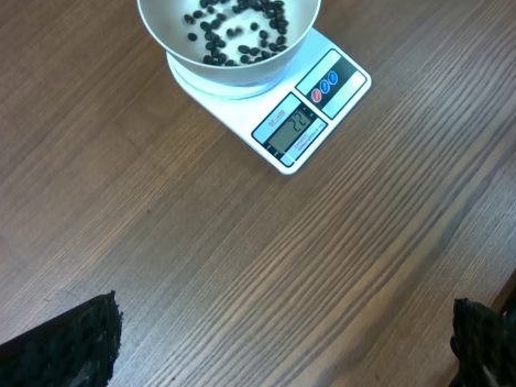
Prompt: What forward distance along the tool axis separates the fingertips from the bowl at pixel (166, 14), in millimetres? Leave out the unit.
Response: 329

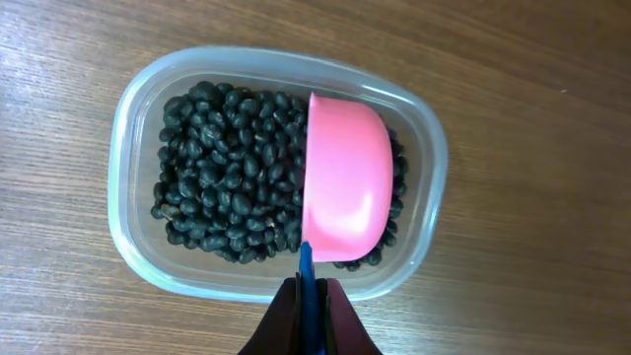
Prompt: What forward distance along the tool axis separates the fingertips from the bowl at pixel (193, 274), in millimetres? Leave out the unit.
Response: 51

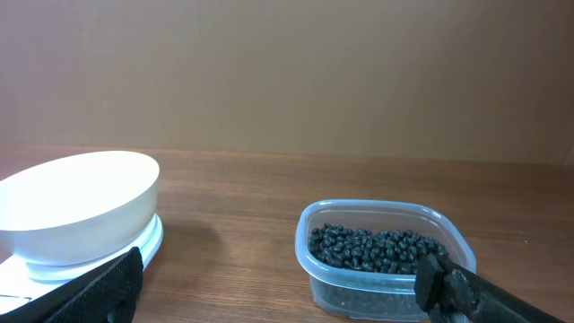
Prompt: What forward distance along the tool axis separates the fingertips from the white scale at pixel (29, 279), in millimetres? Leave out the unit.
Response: 145

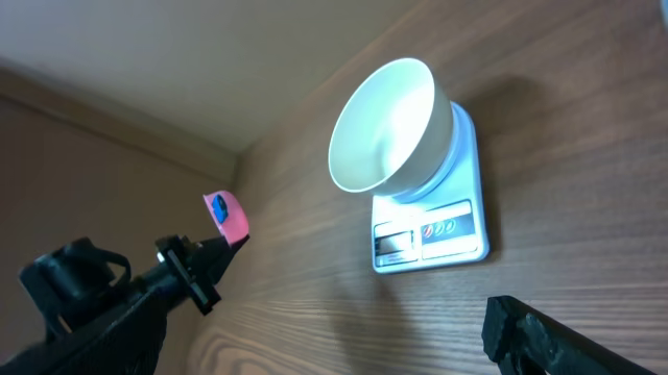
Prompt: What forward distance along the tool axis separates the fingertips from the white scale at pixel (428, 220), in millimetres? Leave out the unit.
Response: 265

